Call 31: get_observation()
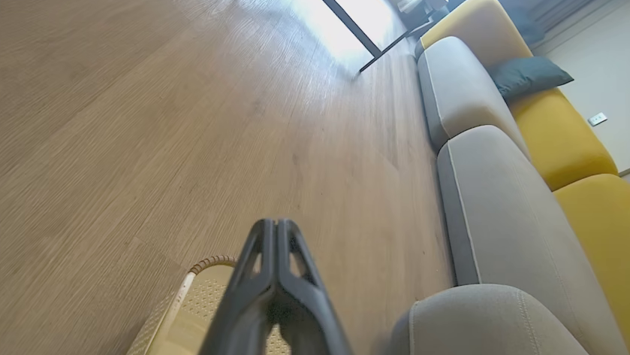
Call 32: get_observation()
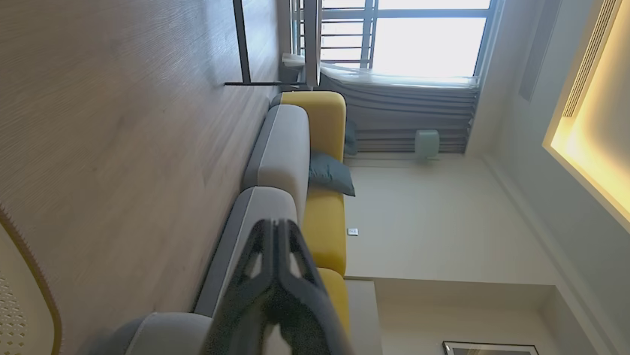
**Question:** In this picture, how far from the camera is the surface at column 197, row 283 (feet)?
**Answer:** 4.6 ft

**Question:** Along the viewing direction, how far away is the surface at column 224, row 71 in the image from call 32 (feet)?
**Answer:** 5.6 ft

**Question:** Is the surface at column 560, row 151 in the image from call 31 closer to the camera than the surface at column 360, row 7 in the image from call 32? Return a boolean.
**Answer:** true

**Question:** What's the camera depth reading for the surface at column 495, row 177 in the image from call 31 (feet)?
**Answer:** 4.8 ft

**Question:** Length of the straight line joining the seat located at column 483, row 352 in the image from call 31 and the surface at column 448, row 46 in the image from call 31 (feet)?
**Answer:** 7.4 ft

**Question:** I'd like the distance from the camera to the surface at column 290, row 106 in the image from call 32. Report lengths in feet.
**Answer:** 9.3 ft

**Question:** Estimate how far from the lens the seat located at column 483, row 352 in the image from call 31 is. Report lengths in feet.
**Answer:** 2.1 ft

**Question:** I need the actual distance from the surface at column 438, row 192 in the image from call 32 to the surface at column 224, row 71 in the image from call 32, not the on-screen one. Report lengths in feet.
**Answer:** 7.8 ft

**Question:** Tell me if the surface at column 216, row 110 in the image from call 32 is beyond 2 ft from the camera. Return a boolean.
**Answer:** true

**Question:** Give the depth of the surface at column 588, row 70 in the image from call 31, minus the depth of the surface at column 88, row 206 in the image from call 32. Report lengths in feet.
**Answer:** 6.4 ft

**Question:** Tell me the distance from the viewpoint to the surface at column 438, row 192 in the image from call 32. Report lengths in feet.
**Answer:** 11.2 ft

